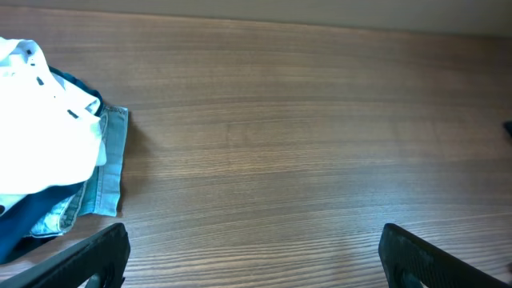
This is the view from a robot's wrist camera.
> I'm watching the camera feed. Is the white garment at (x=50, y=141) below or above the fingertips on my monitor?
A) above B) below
A
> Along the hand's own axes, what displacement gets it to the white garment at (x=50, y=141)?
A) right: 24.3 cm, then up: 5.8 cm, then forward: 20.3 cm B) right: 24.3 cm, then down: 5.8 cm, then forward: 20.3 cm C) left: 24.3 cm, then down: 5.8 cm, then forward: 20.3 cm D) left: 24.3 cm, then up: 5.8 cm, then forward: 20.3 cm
C
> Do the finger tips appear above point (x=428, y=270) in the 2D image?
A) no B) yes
B
